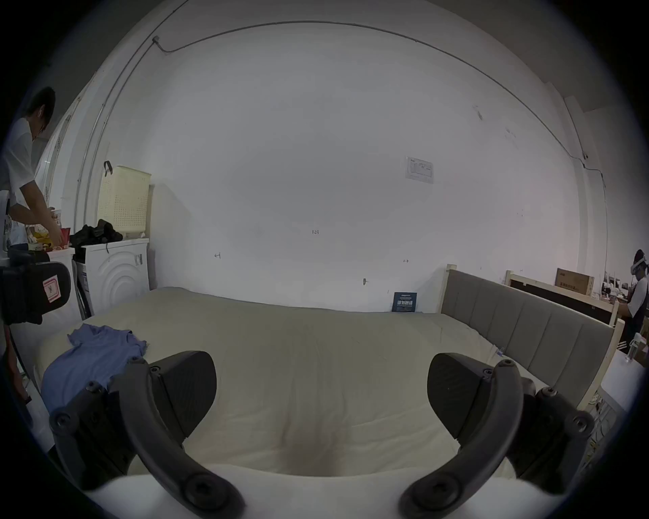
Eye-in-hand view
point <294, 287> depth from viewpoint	118.7 cm
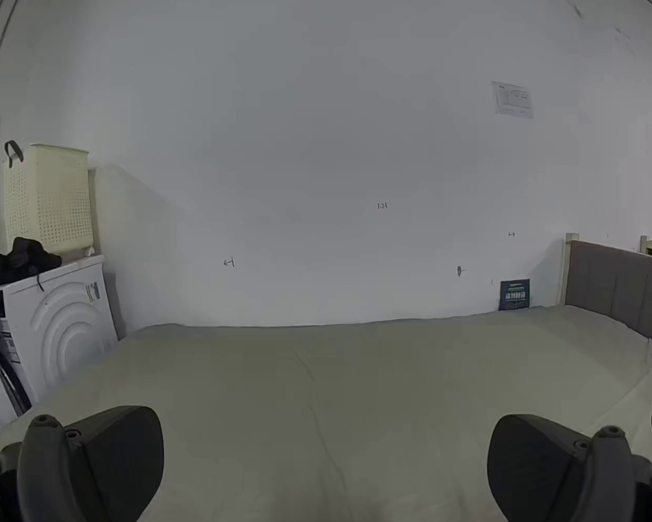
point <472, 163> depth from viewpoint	112.0 cm
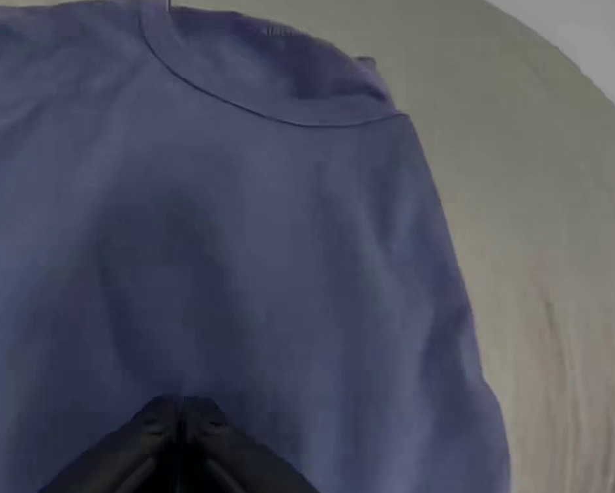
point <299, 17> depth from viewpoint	25.7 cm
